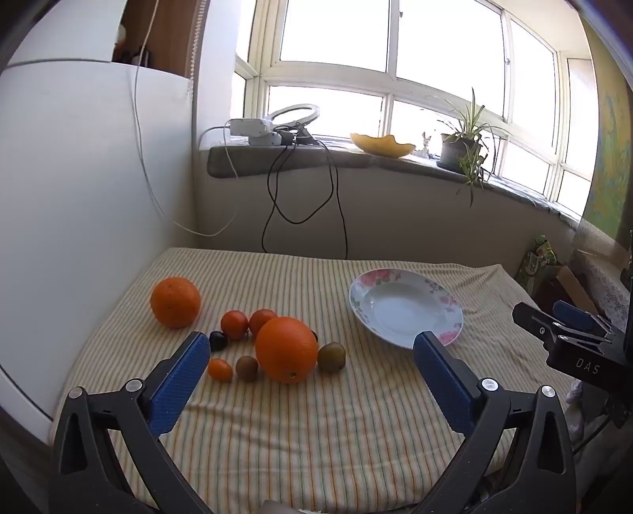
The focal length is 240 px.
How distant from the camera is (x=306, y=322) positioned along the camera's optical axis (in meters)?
0.324

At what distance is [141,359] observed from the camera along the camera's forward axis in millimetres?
225

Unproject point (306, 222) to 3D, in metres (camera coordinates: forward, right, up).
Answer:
(0.624, -0.013, 0.105)

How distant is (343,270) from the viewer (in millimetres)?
439

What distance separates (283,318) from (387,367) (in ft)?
0.445

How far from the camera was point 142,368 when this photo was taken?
0.215 metres

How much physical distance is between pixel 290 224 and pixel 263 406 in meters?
0.482

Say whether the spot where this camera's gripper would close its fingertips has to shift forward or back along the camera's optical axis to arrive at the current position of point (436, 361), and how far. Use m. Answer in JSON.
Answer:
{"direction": "back", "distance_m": 0.051}

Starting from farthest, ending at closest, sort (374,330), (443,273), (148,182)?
(443,273) → (148,182) → (374,330)

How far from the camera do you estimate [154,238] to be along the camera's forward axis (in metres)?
0.418

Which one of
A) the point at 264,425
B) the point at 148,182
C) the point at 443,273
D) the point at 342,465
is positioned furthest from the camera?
the point at 443,273

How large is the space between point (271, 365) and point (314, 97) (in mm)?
1315

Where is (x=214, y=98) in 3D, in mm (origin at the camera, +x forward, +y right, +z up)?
(549, -284, 480)

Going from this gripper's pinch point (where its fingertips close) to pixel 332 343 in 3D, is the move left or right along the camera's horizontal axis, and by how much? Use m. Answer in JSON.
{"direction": "right", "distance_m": 0.023}

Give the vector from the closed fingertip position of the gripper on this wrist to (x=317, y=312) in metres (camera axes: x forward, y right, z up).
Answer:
(0.210, 0.008, -0.036)

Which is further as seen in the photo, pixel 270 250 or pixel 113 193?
pixel 270 250

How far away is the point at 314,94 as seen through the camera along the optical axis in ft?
3.530

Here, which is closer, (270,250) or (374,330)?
(374,330)

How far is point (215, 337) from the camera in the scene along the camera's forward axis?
26.2 centimetres

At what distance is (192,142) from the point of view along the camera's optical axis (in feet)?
1.695

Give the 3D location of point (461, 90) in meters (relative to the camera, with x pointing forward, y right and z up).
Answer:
(0.999, 0.923, 1.068)

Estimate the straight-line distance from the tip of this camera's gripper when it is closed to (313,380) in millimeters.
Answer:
143

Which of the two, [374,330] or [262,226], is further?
[262,226]

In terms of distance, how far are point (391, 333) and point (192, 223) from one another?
55.6 cm

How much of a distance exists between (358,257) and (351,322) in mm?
375

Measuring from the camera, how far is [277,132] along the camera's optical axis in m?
0.562

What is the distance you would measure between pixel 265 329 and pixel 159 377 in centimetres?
16.8
